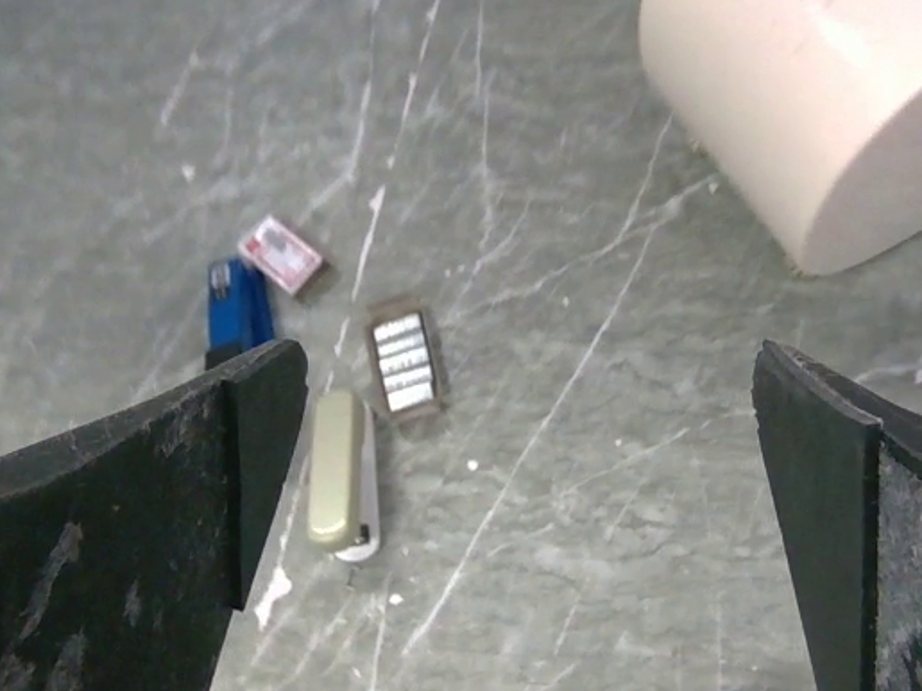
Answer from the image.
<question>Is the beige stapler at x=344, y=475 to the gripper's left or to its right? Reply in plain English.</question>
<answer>Going by the photo, left.</answer>
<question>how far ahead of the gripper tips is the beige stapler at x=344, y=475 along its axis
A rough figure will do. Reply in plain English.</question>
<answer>128mm.</answer>
